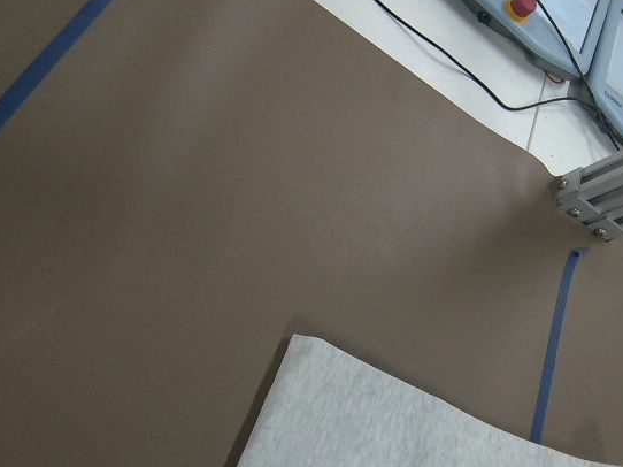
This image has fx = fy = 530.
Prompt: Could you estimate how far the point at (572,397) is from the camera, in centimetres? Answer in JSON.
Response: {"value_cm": 39.8}

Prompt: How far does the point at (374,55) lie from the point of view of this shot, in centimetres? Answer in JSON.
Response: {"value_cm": 42.2}

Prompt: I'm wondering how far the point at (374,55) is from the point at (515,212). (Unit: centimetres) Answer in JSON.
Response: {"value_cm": 16.9}

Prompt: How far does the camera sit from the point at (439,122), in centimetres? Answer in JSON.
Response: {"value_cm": 42.9}

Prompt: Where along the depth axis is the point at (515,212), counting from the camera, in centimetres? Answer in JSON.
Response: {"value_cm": 43.3}

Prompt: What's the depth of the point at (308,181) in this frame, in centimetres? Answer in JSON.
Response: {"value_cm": 36.1}

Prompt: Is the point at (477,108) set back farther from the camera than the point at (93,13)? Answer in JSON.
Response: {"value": true}

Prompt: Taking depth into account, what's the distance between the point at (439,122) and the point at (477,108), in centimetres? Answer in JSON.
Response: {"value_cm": 21.2}

